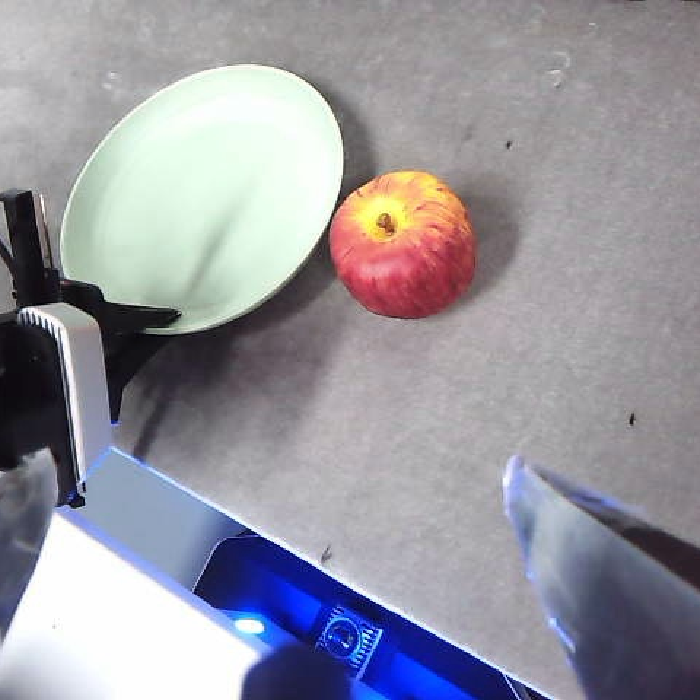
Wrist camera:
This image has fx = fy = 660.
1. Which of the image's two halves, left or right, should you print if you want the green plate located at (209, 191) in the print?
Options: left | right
left
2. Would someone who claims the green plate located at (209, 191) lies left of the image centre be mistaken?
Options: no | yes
no
